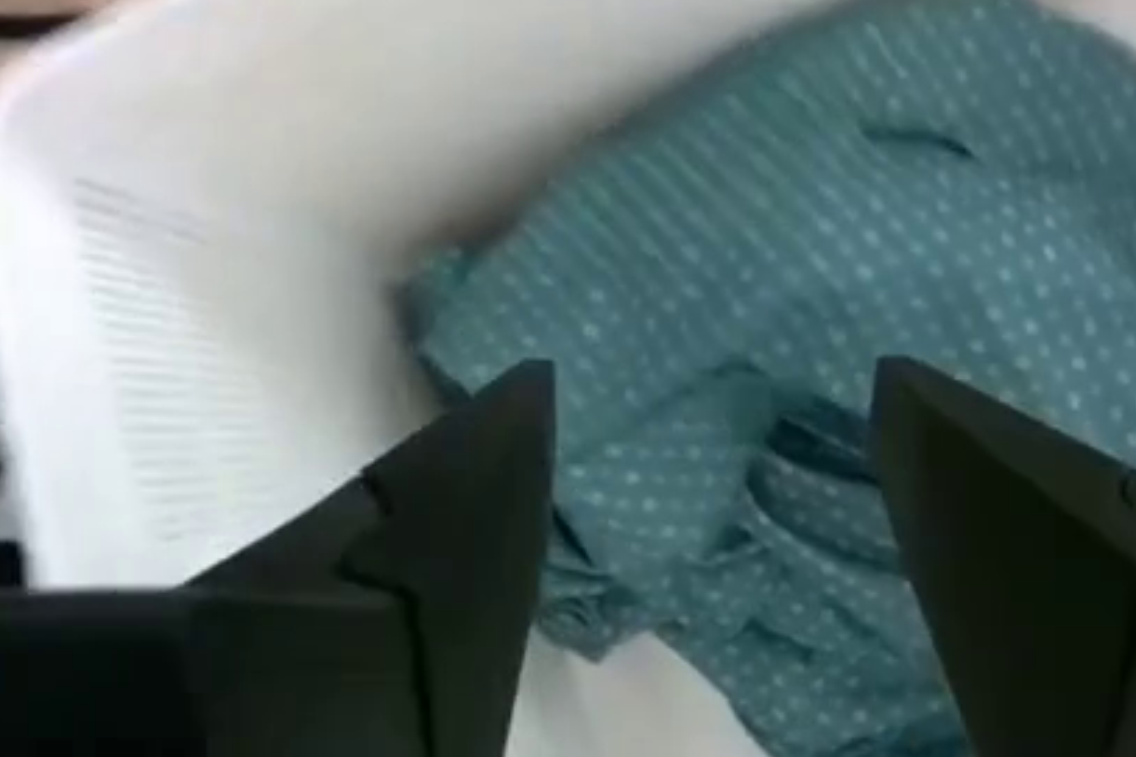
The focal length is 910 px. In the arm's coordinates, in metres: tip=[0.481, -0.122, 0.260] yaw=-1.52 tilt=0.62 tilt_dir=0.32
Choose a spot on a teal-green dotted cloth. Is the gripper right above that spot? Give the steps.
Teal-green dotted cloth: at (880, 286)
Where the gripper would land: (795, 444)
Error right in the picture ≈ 0.025 m
Error up in the picture ≈ 0.038 m
Picture right, in the arm's axes = (cos(yaw), sin(yaw)) = (cos(-1.52), sin(-1.52)) = (0.051, -0.999)
Picture up, in the arm's axes = (-sin(yaw), cos(yaw)) = (0.999, 0.051)
Move = error right × picture right + error up × picture up = 0.025 × (0.051, -0.999) + 0.038 × (0.999, 0.051) = (0.039, -0.023) m
Target = tip + move = (0.481, -0.122) + (0.039, -0.023) = (0.520, -0.145) m
Distance to move = √(0.039² + (-0.023)²) = 0.045 m
Lined up (within 0.02 m)? 0.045 ≥ 0.02, so no
